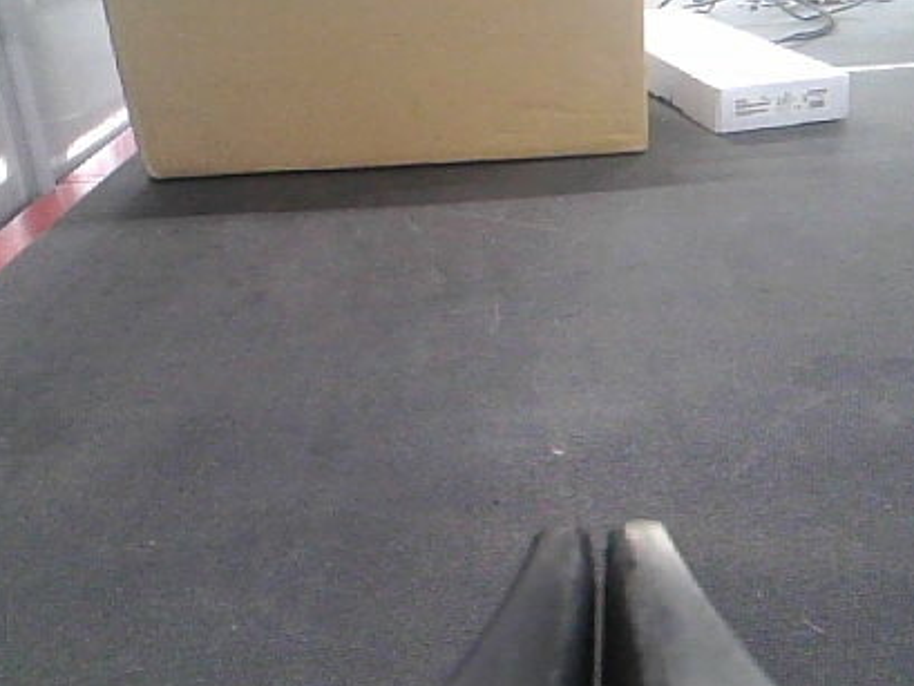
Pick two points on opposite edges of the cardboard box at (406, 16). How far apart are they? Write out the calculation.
Actual span ≈ 45.1 cm
Edge pixels: (113, 33), (642, 4)
Apparent span = √((642 - 113)² + (33 - 4)²) = 530 px
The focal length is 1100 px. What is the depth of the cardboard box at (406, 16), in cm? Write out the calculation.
Depth = focal length · actual span / apparent span = 1100 · 45.1 / 530 = 93.6 cm
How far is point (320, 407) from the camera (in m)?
0.569
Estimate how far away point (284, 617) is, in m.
0.408
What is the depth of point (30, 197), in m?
1.039
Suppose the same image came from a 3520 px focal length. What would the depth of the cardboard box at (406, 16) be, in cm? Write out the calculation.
Depth = focal length · actual span / apparent span = 3520 · 45.1 / 530 = 299.5 cm
